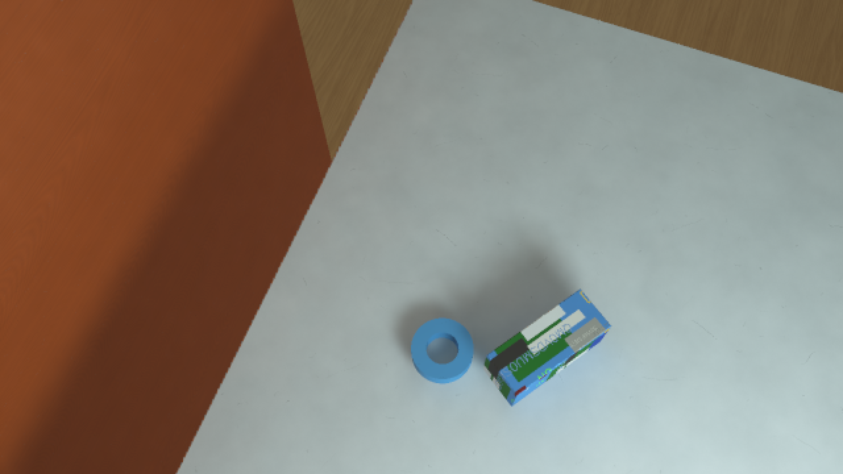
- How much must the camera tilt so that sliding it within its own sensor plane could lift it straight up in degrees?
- 66 degrees
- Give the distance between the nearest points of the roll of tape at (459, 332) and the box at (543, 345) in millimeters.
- 13 millimetres
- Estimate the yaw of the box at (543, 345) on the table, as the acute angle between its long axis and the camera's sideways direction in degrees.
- 35 degrees
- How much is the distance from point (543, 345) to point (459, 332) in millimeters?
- 88 millimetres
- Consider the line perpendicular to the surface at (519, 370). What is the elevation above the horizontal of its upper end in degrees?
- 90 degrees
